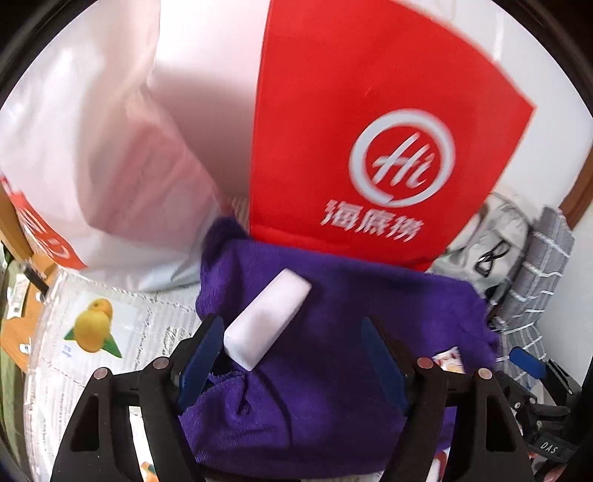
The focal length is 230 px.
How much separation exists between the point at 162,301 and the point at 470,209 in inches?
12.81

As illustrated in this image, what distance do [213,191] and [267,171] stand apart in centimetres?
6.2

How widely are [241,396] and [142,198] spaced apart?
16.7cm

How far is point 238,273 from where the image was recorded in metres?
0.22

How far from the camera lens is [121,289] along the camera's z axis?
198 mm

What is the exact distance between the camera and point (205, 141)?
0.24 m

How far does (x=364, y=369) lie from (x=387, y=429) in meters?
0.07

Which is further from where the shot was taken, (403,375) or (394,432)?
(394,432)

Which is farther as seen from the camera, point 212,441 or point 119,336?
point 119,336

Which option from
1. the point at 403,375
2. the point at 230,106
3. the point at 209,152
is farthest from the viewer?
the point at 209,152

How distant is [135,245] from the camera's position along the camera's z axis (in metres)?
0.13

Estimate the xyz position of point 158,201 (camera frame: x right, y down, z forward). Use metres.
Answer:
(-0.094, -0.040, 0.136)

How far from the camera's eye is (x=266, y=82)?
0.362 feet

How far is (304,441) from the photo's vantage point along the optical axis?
5.90 inches

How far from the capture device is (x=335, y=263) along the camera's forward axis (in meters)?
0.23

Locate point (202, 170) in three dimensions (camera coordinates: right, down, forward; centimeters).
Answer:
(-7.9, -7.6, 17.8)

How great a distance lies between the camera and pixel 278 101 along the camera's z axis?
0.395 feet

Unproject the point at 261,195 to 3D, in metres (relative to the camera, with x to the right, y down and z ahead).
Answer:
(-0.027, -0.052, 0.188)

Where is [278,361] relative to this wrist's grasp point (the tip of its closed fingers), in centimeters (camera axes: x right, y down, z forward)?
(-1.3, 5.9, 6.1)

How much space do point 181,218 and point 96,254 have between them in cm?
7.5

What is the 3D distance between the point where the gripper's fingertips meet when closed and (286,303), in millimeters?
43

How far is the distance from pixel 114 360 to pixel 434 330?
1.199ft

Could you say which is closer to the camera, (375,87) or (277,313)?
(375,87)

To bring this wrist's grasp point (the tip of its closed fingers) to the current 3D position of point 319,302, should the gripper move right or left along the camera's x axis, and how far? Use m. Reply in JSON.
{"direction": "right", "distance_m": 0.028}

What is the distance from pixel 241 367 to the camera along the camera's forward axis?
17.4 cm

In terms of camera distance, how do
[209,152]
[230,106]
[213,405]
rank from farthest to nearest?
1. [209,152]
2. [230,106]
3. [213,405]

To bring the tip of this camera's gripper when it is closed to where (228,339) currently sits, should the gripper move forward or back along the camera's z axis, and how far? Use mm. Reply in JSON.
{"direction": "forward", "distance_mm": 19}
